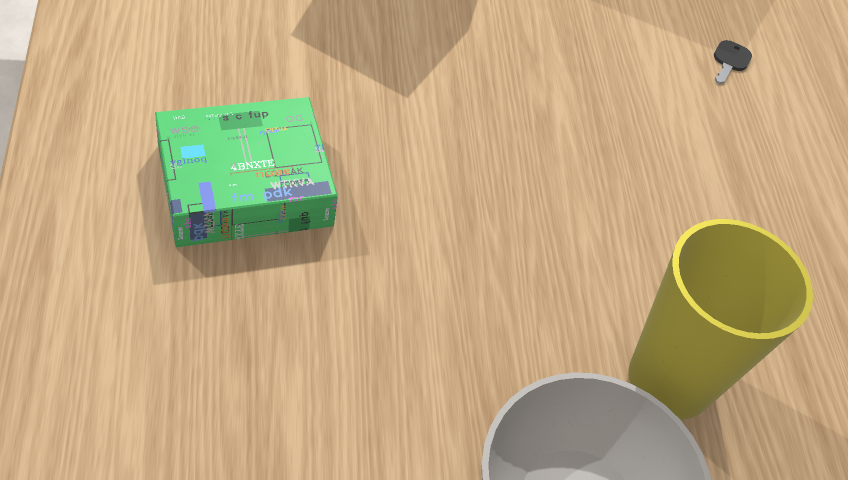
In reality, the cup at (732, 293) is 5.7 cm wide.
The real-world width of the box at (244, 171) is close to 8.8 cm.
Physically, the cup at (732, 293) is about 10.1 cm in length.
